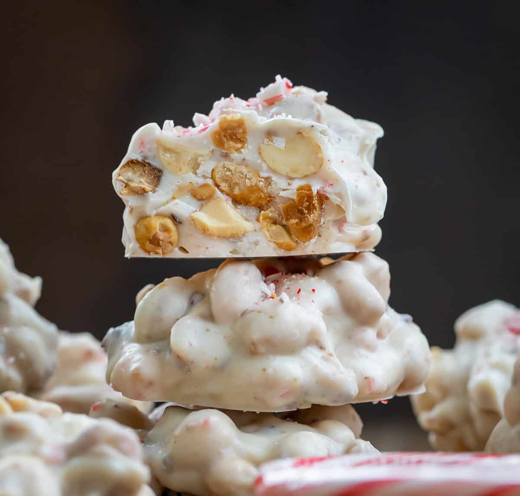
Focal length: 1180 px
- Could you estimate how far the roasted peanut half located at (293, 155) is from the camera? [centimeters] Roughly is fine.
- About 19 cm.
- Could you estimate how far the spot at (426, 415) is from the camera? [centimeters] Roughly is fine.
- About 24 cm.
- Could you estimate how far the spot at (457, 364) is from the camera? [centimeters] Roughly is fine.
- About 24 cm.
